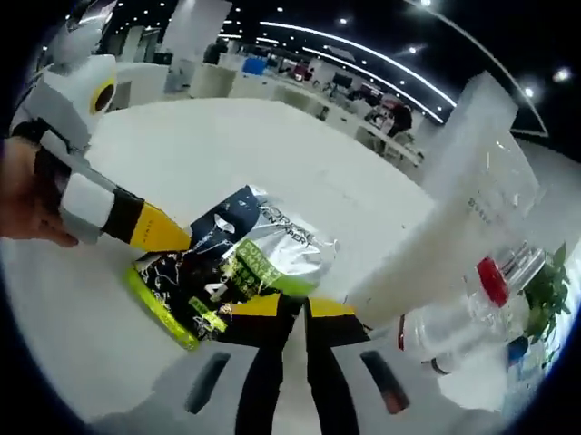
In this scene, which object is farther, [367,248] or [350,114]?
[350,114]

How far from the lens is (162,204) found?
168 mm

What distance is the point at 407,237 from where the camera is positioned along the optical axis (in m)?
0.33

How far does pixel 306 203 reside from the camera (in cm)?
27.3

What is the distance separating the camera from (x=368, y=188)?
419 mm

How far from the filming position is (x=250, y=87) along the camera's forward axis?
2.24 m

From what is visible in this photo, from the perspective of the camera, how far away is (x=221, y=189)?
0.22 meters

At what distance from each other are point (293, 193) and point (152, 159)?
21.4cm

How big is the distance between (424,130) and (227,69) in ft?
16.30

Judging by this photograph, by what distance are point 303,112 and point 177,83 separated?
395.0 cm

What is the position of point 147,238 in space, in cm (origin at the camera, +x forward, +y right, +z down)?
(9.4, -9.2, 1.6)

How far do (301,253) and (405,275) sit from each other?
0.290 ft

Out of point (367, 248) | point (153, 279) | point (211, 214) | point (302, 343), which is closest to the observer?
point (153, 279)

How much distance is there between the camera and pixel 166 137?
260 millimetres

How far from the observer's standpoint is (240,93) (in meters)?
2.35

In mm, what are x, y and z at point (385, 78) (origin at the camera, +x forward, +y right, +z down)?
(3721, 2418, -3603)

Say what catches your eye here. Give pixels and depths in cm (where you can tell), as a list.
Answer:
- pouch (263, 248): 15.0 cm
- long white tube (436, 217): 7.6 cm
- red cap (489, 281)
